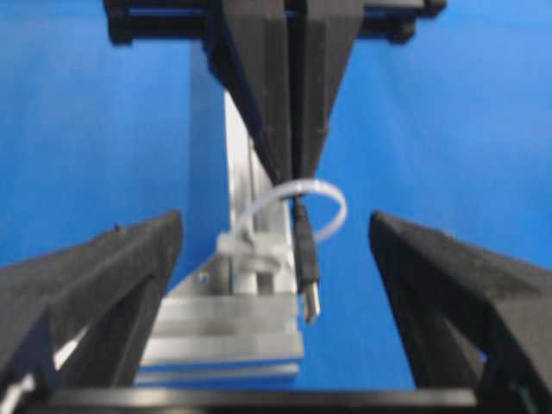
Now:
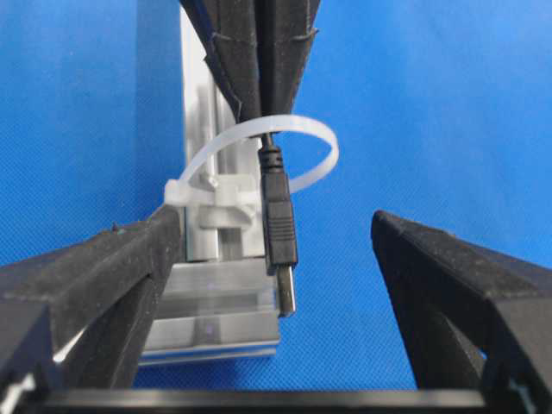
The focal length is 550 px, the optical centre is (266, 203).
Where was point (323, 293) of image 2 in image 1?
[334, 333]
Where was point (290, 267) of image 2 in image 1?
[314, 283]
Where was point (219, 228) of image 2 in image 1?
[257, 272]
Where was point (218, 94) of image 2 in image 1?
[256, 178]
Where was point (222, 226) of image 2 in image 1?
[259, 270]
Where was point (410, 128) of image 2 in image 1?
[403, 212]
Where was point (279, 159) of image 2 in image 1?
[305, 212]
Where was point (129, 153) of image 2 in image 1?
[184, 223]
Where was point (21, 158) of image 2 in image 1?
[102, 224]
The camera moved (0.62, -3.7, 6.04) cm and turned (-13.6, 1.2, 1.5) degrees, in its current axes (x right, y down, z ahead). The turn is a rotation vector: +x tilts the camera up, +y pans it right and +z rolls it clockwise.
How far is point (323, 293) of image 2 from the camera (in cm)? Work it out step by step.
Same point in image 1: (334, 333)
Lens distortion: small
With the camera's turn undone = (334, 333) rotated by (13.6, -1.2, -1.5) degrees = (322, 198)
Parallax in y = 198 − 293 = -95 px
Pixels from centre = 198 − 203 = -5 px
Depth = (focal length × move down − pixels from centre × move ahead) ÷ parallax = (550 × (-3.7) − (-5) × 6.04) ÷ (-95) = (-2035 − (-30.2)) ÷ (-95) = -2004.8 ÷ (-95) = 21.1 cm
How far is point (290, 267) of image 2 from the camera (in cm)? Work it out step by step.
Same point in image 1: (314, 283)
Lens distortion: small
With the camera's turn undone = (314, 283) rotated by (13.6, -1.2, -1.5) degrees = (302, 151)
Parallax in y = 151 − 267 = -116 px
Pixels from centre = 151 − 203 = -52 px
Depth = (focal length × move down − pixels from centre × move ahead) ÷ parallax = (550 × (-3.7) − (-52) × 6.04) ÷ (-116) = (-2035 − (-314.08)) ÷ (-116) = -1720.92 ÷ (-116) = 14.8 cm
